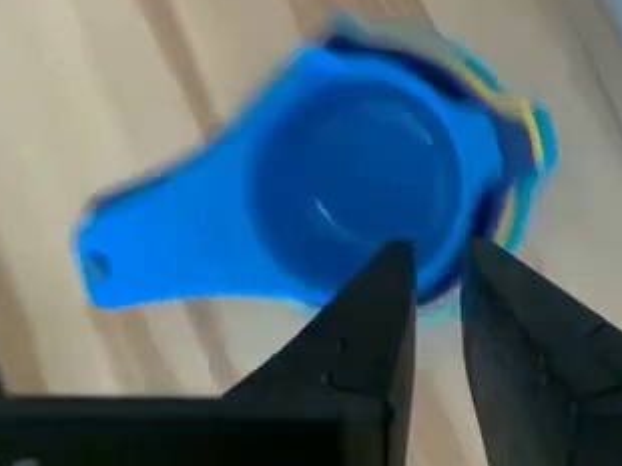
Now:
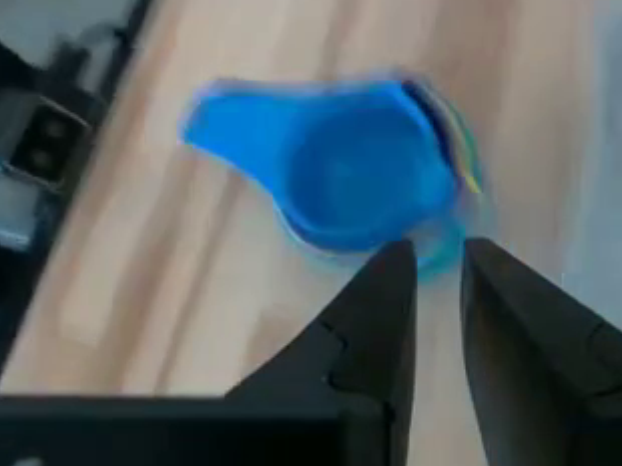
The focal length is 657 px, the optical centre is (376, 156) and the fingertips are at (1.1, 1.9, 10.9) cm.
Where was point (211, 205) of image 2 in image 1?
[192, 341]
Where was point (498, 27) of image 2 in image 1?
out of view
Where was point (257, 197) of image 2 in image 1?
[244, 311]
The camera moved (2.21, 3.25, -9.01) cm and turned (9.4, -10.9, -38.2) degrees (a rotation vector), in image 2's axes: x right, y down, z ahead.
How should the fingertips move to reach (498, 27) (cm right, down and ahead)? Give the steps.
Match in image 1: out of view, so can't triangulate
Depth: about 33.2 cm
Right of the camera = (x - centre x) * depth / focal length = (498 - 376) * 33.2 / 657 = 6.2 cm
Down from the camera = (y - centre y) * depth / focal length = (27 - 156) * 33.2 / 657 = -6.5 cm
From the fingertips = (right, down, depth) - fingertips = (6.2, -6.5, 33.2) - (1.1, 1.9, 10.9) = (5.1, -8.4, 22.3) cm
Is that point where the fingertips would close? no
